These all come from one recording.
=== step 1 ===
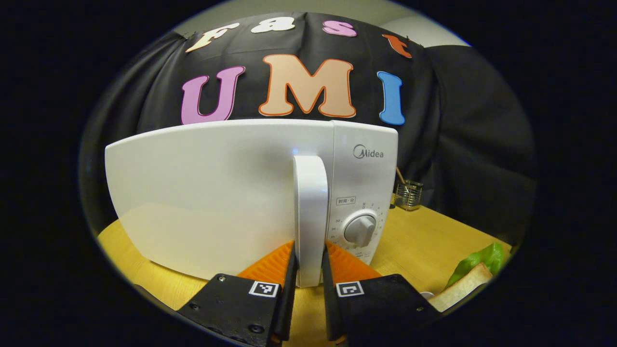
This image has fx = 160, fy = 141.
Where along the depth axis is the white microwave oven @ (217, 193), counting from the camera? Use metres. 0.111 m
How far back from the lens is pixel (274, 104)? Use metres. 0.456 m
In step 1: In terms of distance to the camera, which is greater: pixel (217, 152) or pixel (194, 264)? Pixel (194, 264)
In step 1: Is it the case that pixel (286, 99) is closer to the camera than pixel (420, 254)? No
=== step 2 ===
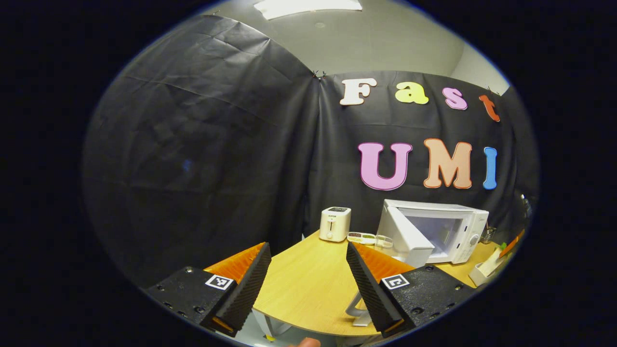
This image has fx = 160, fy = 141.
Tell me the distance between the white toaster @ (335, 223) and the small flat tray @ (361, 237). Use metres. 0.179 m
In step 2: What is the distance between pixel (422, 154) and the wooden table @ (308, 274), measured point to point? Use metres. 0.827 m
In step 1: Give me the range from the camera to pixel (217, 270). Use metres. 0.132 m
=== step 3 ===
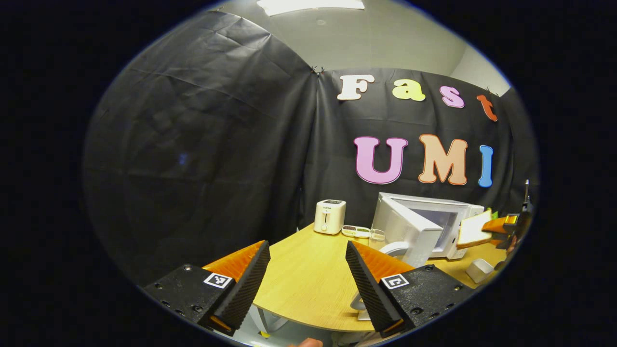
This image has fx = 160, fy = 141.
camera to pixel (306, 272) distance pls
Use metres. 0.340 m
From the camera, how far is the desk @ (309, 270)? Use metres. 0.348 m
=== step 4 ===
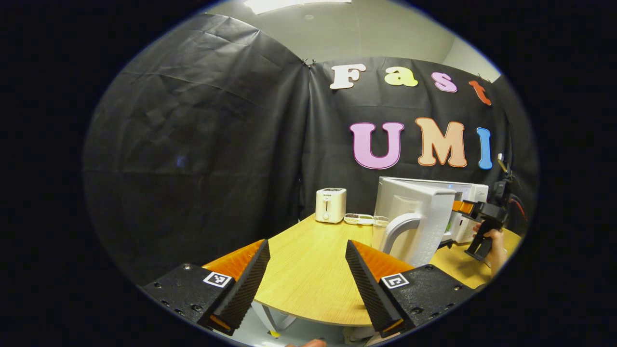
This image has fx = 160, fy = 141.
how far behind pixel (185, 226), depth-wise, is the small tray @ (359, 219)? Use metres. 0.315 m
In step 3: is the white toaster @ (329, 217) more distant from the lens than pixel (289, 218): No
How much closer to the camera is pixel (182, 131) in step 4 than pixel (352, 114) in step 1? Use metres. 0.167 m
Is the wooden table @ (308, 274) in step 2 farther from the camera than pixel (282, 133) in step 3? No
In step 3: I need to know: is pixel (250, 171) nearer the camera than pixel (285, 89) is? Yes
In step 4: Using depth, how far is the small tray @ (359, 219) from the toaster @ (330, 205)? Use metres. 0.169 m
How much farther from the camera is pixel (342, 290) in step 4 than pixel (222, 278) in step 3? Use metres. 0.154 m
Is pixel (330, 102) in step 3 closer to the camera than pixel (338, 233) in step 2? No
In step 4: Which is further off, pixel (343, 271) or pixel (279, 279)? Pixel (343, 271)
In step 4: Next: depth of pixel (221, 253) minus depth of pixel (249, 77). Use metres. -0.081 m
